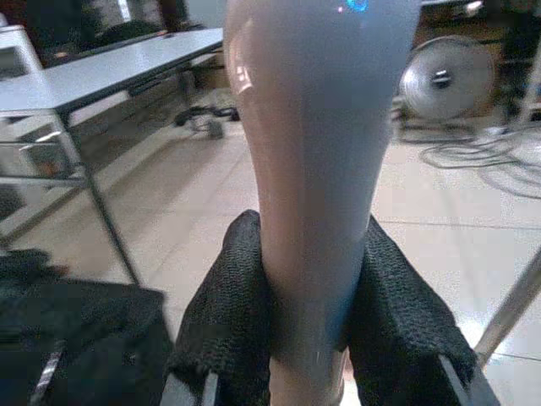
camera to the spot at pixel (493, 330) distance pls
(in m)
0.323 meters
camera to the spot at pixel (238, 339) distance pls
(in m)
0.054 meters
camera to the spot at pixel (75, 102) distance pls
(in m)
0.832 meters
